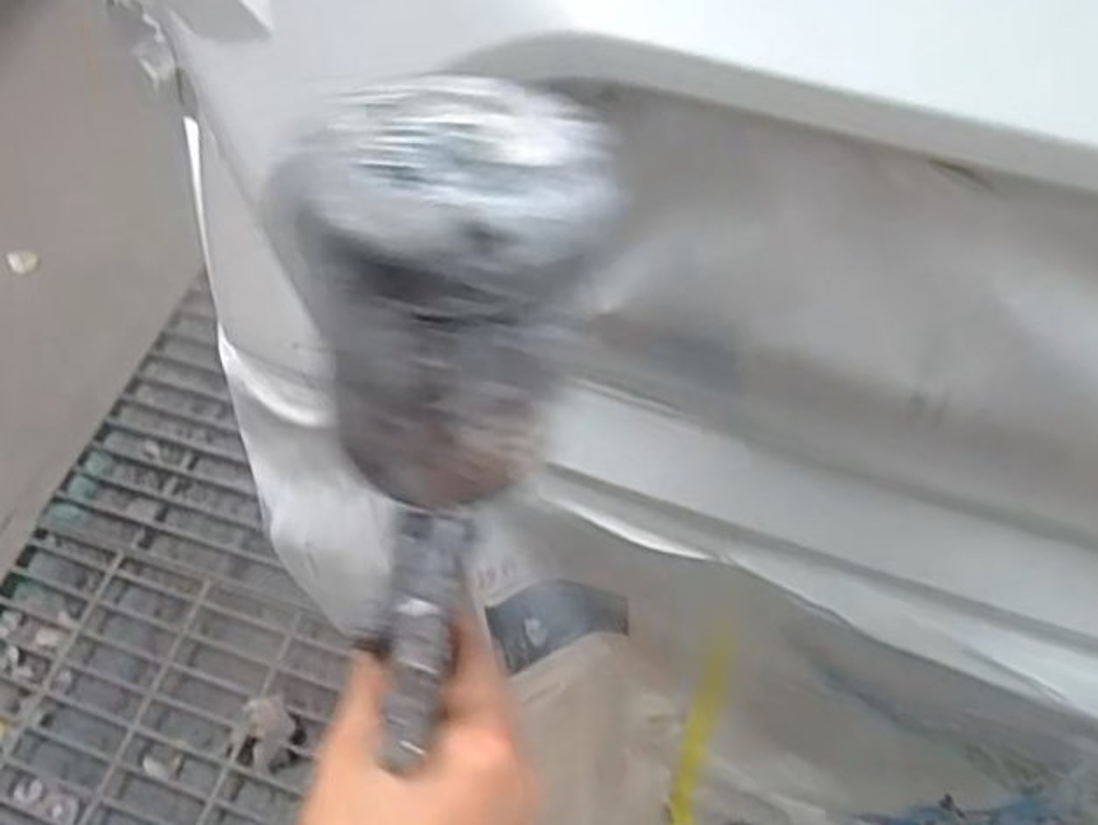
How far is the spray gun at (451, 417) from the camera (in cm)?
33.9
